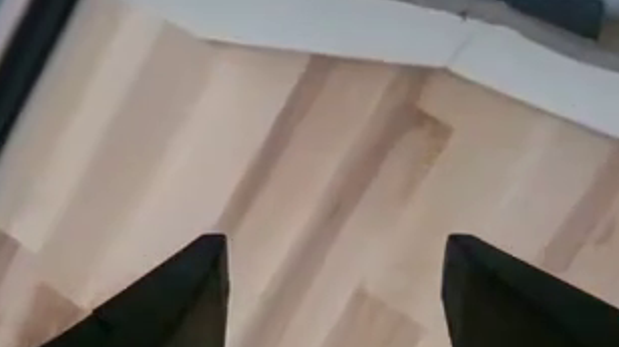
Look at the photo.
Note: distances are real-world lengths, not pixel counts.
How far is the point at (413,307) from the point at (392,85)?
122 mm
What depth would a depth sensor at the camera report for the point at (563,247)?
351 mm
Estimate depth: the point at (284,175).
366 mm
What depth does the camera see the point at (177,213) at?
375 mm
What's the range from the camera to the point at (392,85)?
357 mm
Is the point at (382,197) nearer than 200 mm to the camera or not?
No
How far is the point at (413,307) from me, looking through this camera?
362 mm
